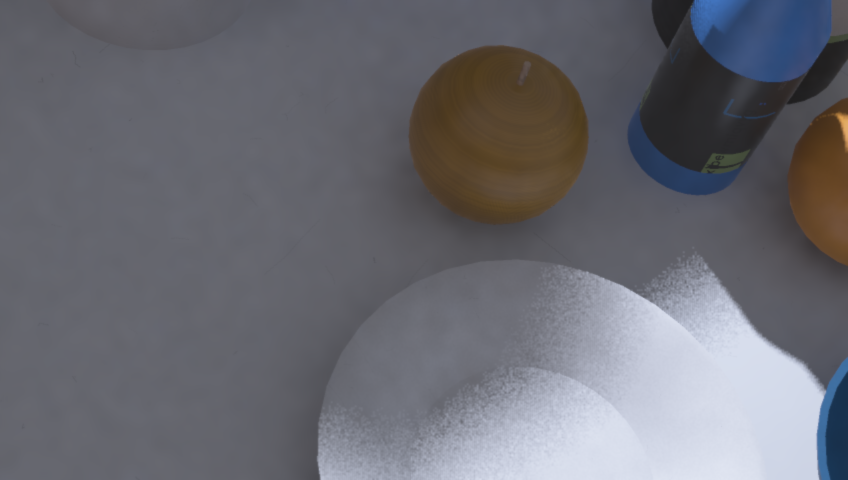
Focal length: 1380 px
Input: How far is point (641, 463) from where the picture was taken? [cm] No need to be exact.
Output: 47
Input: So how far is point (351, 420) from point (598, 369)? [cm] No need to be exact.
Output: 9
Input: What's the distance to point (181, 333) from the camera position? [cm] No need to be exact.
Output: 47
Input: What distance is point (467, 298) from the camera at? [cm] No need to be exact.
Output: 48
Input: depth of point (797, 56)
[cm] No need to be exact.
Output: 48
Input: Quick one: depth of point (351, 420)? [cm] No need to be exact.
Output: 44
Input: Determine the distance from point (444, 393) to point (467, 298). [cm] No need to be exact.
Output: 3
